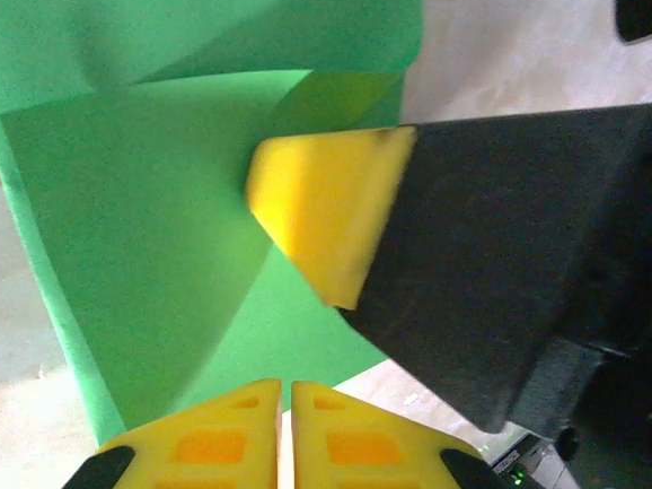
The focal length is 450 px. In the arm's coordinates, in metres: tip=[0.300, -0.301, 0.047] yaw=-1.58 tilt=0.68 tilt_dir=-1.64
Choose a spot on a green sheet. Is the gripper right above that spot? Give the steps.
Green sheet: pixel (176, 306)
Where the gripper would land: (213, 329)
Offset right in the image ≈ -0.008 m
Offset up in the image ≈ 0.011 m
Image right, in the arm's axes = (cos(yaw), sin(yaw)) = (cos(-1.58), sin(-1.58)) = (-0.009, -1.000)
Image up, in the arm's axes = (-sin(yaw), cos(yaw)) = (1.000, -0.009)
Move = offset right * image right + offset up * image up = -0.008 * (-0.009, -1.000) + 0.011 * (1.000, -0.009) = (0.011, 0.008) m
Target = tip + move = (0.300, -0.301) + (0.011, 0.008) = (0.311, -0.293) m
Distance to move = sqrt(0.011^2 + 0.008^2) = 0.014 m
Lined up (within 0.02 m)? 0.014 < 0.02, so yes
